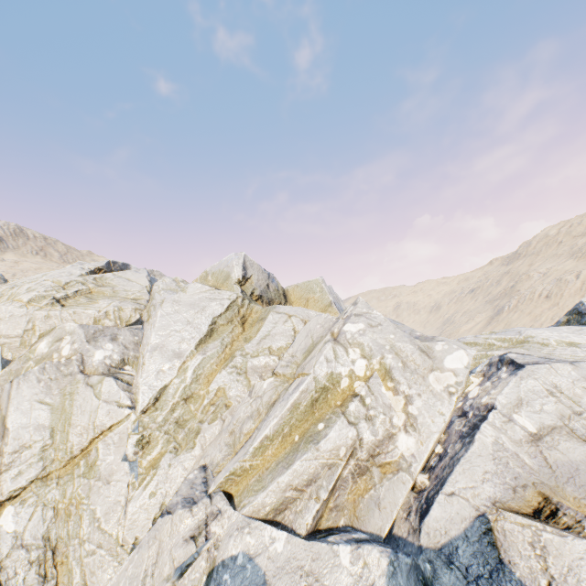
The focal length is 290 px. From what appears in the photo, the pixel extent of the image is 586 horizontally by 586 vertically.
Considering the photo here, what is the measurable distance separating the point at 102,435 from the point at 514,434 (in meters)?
14.2

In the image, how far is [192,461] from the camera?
1098 cm

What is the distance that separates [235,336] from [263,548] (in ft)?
34.1

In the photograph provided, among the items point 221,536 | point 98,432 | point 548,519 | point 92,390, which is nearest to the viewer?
point 548,519

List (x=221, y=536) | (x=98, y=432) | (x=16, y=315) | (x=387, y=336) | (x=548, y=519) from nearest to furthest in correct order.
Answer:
(x=548, y=519)
(x=221, y=536)
(x=387, y=336)
(x=98, y=432)
(x=16, y=315)

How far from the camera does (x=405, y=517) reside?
6.43 meters

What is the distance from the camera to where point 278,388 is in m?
10.8

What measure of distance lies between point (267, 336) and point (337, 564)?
10129 mm

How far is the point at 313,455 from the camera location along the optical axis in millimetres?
7215

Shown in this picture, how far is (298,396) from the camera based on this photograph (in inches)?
337

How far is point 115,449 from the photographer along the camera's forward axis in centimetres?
1156

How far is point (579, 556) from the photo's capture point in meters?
4.61

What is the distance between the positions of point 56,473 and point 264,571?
11.0 m

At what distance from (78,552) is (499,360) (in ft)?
50.2

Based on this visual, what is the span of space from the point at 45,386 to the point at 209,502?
1121 cm

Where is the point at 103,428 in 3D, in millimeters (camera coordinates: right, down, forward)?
(-7819, 5623, 12117)

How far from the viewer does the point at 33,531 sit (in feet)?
34.7

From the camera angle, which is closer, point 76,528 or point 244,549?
point 244,549

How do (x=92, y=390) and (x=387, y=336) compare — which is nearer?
(x=387, y=336)

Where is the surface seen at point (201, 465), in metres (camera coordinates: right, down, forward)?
(-3.20, 6.06, 10.28)

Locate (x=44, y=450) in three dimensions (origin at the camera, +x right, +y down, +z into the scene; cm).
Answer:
(-1033, 653, 1218)

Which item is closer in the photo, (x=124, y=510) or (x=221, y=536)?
(x=221, y=536)

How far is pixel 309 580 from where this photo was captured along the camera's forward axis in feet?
16.9
